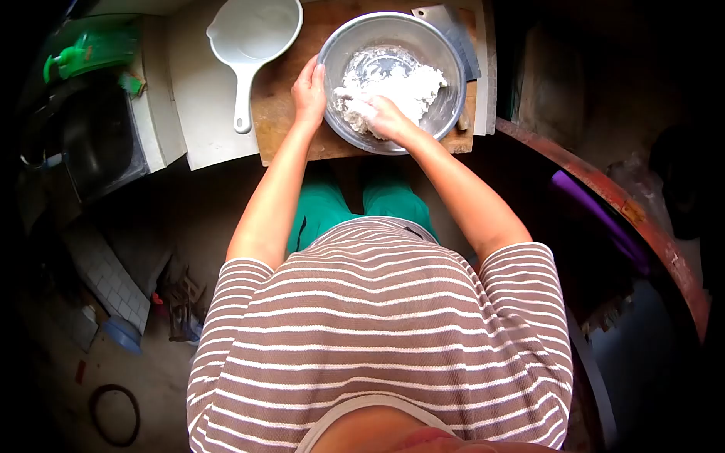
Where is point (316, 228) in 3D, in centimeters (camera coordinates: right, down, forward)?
(-11.6, 0.6, 59.5)

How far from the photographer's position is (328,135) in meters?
0.499

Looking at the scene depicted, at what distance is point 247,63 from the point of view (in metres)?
0.309

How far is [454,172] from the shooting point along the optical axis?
316 millimetres

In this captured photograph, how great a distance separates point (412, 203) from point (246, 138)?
45.5 cm

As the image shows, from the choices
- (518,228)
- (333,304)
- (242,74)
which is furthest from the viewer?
(242,74)

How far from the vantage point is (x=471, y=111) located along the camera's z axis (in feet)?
1.545

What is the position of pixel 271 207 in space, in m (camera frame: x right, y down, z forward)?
(-0.132, -0.028, 0.326)

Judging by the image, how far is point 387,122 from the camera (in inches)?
13.16

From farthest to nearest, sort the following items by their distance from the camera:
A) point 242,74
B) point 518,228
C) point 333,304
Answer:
point 242,74, point 518,228, point 333,304

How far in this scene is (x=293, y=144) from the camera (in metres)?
0.345

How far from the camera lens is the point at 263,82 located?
40.0 cm

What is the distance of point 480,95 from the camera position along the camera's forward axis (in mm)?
478

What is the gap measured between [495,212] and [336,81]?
38.0 cm

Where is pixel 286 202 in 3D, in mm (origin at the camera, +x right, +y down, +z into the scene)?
(-114, -36, 347)

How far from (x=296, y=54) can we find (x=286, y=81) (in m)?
0.064

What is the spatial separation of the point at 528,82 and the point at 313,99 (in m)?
0.692

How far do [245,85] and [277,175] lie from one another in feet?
0.615

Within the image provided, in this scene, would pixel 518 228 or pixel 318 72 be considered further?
pixel 318 72

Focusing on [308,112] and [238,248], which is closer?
[238,248]

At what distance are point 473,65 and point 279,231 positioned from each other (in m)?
0.534

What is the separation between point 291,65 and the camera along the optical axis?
393 mm

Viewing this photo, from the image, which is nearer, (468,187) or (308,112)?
(468,187)
